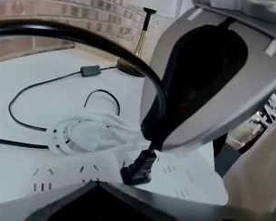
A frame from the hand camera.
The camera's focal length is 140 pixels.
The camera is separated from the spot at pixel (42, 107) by eight inches.
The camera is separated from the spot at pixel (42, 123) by seven inches.
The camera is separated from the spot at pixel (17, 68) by ten inches.
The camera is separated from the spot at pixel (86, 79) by thirteen inches.
